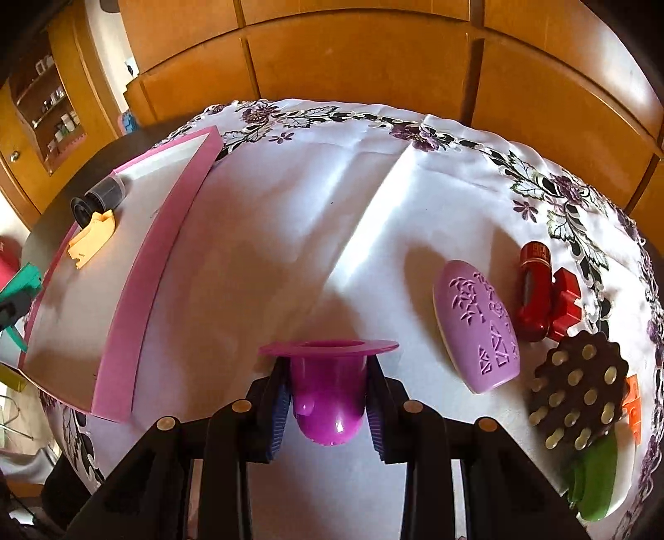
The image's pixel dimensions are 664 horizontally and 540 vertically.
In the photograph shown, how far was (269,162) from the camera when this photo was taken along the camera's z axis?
0.721ft

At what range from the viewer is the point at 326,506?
8.8cm

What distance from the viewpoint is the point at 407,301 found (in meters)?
0.141

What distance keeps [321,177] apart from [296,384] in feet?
0.554

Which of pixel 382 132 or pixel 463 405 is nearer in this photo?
pixel 463 405

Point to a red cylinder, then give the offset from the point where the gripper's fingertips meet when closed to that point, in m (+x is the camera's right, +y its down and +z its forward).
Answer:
(533, 291), offset (0.125, -0.036, -0.012)

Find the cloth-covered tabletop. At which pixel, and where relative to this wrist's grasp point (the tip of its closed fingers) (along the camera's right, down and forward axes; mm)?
[291,208], offset (-28, -98, 54)

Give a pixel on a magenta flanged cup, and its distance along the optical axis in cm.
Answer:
(328, 391), 8.9 cm

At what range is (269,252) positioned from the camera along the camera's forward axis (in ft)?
0.534

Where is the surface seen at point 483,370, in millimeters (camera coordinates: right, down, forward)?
(73, 37, 98)

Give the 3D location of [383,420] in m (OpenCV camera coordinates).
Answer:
(0.018, 0.041, 0.072)

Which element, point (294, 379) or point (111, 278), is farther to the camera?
point (111, 278)

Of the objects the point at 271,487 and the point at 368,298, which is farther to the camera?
the point at 368,298

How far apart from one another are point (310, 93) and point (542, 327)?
47.5 cm

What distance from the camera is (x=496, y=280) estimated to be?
144mm

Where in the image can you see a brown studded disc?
(579, 391)

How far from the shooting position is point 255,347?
5.15 inches

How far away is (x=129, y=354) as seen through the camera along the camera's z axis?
0.115 m

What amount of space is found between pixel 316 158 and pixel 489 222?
164 mm

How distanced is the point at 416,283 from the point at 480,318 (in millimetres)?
48

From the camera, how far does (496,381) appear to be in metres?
0.095
